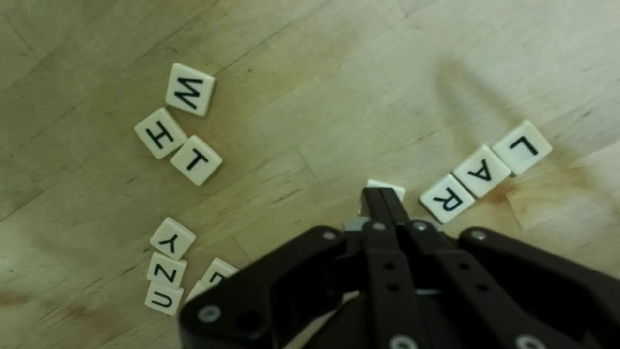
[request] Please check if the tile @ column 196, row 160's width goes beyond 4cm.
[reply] No
